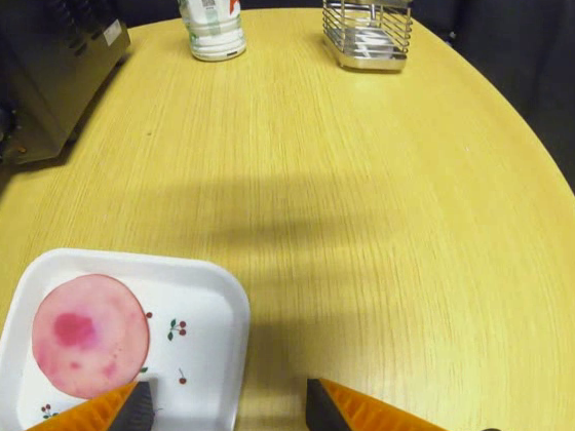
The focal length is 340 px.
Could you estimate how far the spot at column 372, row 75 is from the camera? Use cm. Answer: 31.8
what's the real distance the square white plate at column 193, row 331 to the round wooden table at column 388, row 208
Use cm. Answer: 14.9
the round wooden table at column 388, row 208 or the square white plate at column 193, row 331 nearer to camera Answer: square white plate
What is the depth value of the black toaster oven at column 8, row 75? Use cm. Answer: 15.7
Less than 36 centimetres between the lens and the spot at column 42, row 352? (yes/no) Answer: Yes.
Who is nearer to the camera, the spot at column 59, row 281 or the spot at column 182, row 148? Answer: spot at column 59, row 281
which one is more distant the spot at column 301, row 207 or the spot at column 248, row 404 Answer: spot at column 301, row 207
